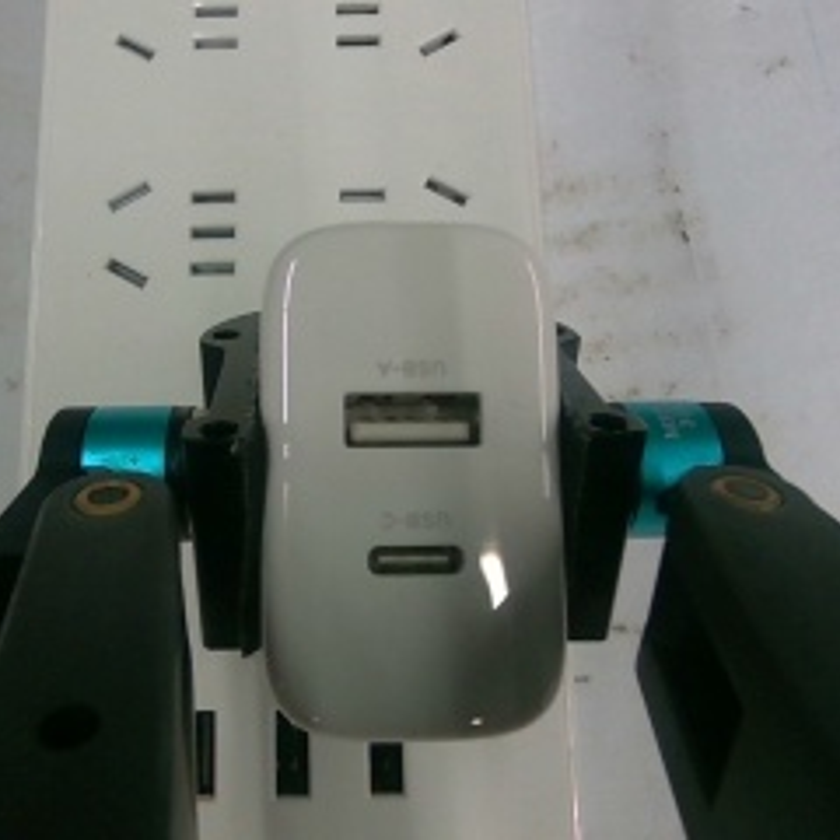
[request] Suppose a pointer is wrongly resting on the power strip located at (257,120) instead of the glossy white plug adapter. To fix it, should it slide left or right in the picture?
[reply] right
[request] A tray lid slides in from the camera's right side. Which is hidden first: the glossy white plug adapter or the power strip?
[reply] the glossy white plug adapter
[request] Which would a lidar pulse from the camera bounce back from sooner: the power strip or the glossy white plug adapter?
[reply] the glossy white plug adapter
[request] With only the camera's flash as light, would the power strip receive more flash light than the glossy white plug adapter?
[reply] no
